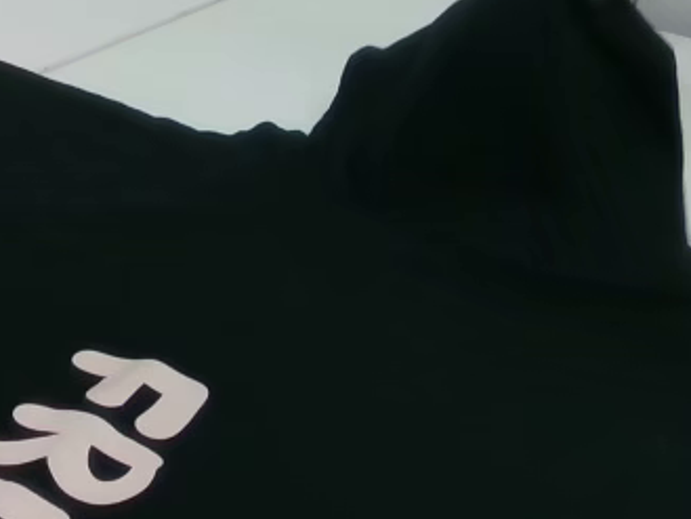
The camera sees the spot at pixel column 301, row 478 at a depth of 360 millimetres.
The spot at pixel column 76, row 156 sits 516 millimetres from the camera.
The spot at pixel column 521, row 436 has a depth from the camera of 397 millimetres.
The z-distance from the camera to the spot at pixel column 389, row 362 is 421 millimetres.
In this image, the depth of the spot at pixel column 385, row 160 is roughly 510 millimetres.
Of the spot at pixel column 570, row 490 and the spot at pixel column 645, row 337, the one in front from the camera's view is the spot at pixel column 570, row 490.
